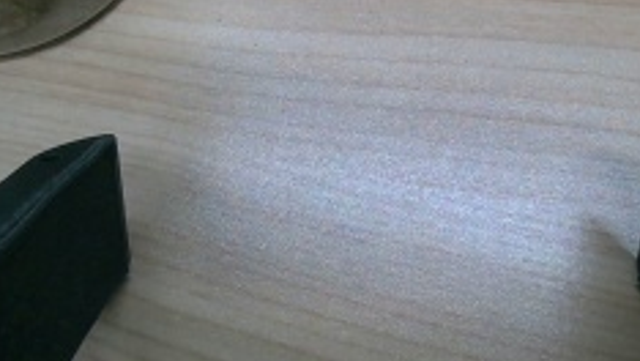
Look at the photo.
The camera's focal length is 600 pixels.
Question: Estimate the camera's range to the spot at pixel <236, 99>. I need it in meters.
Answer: Maybe 0.112 m.

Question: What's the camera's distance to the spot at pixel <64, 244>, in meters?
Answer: Roughly 0.071 m from the viewpoint.

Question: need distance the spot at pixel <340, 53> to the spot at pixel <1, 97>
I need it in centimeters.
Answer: The distance is about 6.6 cm.

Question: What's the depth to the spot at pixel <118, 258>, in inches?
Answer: Approximately 3.5 in.

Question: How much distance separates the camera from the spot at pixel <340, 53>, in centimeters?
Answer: It's 11.6 cm away.

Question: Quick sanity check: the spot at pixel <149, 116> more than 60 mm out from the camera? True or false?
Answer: True.

